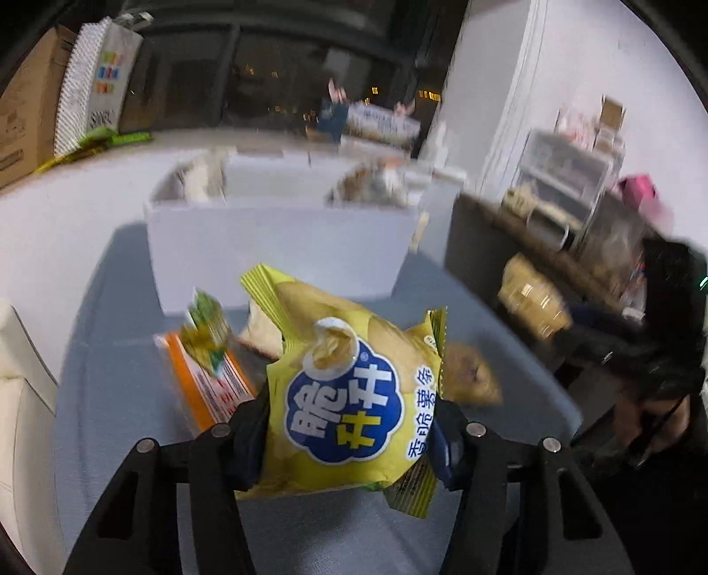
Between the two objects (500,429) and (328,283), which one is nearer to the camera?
(500,429)

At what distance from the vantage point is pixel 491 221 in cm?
61.3

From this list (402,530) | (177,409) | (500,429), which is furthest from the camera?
(500,429)

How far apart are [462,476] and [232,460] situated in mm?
69

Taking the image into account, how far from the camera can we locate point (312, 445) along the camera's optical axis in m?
0.07

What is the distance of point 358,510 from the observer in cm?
14.9

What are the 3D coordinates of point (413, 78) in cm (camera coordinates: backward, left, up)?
(-81.7, -26.7, 94.9)

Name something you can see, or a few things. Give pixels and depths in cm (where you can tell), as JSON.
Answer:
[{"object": "small green packet", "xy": [206, 332], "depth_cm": 19.1}, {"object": "yellow chip bag", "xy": [354, 398], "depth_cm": 7.5}, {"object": "orange packet", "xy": [208, 385], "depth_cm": 18.3}, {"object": "grey table", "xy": [115, 398]}]

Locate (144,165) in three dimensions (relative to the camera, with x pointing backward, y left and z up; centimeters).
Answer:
(-31.8, 34.6, 23.9)

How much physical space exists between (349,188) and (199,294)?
18.2cm

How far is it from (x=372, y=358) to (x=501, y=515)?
5.9 cm

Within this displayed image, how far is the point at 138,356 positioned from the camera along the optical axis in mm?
189

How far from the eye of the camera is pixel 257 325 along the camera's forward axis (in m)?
0.23

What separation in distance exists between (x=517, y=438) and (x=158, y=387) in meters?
0.34

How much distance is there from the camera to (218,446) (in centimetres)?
6.7

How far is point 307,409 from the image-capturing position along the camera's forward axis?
77mm

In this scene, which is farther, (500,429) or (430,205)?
(430,205)

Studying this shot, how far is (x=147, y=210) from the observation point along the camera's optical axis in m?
0.17
